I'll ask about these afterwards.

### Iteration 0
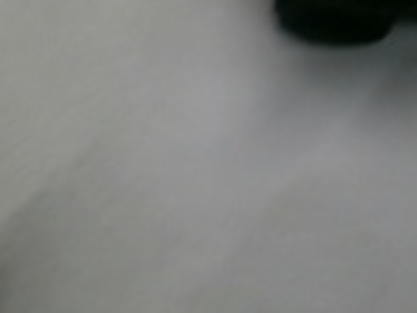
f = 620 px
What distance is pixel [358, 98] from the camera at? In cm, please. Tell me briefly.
Around 13.5 cm.
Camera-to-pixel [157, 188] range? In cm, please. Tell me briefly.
About 12.4 cm from the camera.
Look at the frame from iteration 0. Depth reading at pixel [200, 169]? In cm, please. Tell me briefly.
Somewhere near 12.6 cm.
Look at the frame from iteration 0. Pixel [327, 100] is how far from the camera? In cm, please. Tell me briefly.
Around 13.4 cm.

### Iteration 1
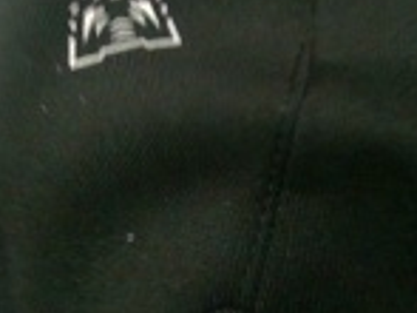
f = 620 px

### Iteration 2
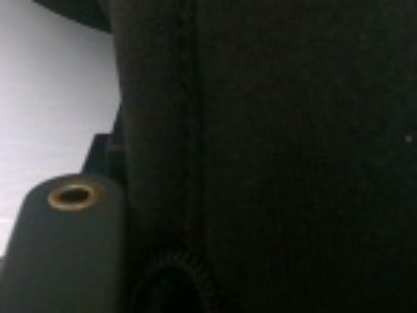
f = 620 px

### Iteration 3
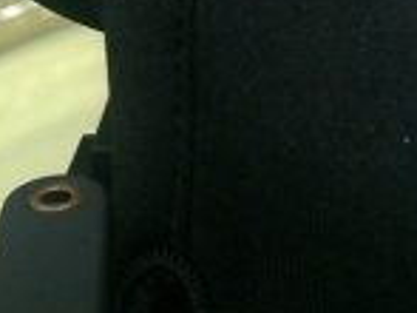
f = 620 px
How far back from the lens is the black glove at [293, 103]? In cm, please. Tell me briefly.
I'd say 6.9 cm.

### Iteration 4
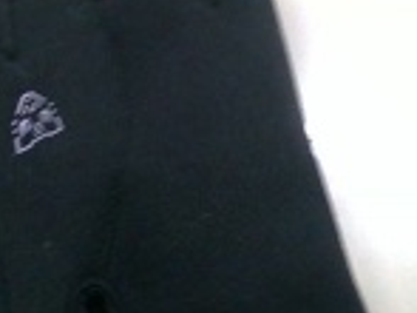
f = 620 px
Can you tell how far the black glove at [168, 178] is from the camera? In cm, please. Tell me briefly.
Approximately 14.2 cm.
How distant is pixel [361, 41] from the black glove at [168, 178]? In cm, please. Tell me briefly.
It's about 7.8 cm.
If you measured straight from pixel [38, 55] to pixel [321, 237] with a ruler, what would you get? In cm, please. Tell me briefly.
It comes to 8.0 cm.
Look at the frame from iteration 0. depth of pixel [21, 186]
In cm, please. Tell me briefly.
Pixel [21, 186] sits about 12.3 cm away.
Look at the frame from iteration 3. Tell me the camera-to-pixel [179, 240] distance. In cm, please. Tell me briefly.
Roughly 7.3 cm.
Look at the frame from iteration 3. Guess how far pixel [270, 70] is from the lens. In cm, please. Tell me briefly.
7.0 cm, roughly.
